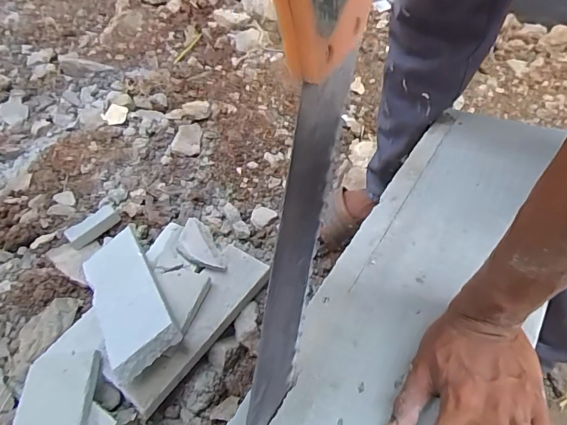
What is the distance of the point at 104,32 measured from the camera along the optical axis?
1.266 metres

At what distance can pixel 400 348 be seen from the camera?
38.4 cm

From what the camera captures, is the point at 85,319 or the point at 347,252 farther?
the point at 85,319

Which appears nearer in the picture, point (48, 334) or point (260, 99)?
point (48, 334)

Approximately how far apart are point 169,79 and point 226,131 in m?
0.269

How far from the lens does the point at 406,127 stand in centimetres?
62.6

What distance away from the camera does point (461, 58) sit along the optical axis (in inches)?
21.07

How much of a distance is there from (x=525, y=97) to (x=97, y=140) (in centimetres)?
99.4

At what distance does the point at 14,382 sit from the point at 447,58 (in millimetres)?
772

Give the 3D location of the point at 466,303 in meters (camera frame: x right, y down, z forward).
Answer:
(0.146, 0.072, 0.334)

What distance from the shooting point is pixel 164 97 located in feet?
3.641

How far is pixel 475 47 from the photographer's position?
518mm

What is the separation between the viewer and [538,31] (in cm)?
113.6

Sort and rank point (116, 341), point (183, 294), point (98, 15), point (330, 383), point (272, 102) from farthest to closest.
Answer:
1. point (98, 15)
2. point (272, 102)
3. point (183, 294)
4. point (116, 341)
5. point (330, 383)

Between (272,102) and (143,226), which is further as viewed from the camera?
(272,102)

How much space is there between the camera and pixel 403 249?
458mm

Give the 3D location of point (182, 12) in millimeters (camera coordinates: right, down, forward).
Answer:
(-294, -584, 1278)

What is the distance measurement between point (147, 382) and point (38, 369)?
16.2 cm

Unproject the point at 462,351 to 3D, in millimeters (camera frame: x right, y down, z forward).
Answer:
(142, 110, 332)

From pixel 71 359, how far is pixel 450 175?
60.2 centimetres

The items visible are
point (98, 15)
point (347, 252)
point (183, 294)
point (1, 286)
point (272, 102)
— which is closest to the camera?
point (347, 252)

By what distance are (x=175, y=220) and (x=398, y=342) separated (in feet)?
1.961

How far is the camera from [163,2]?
1.315 metres
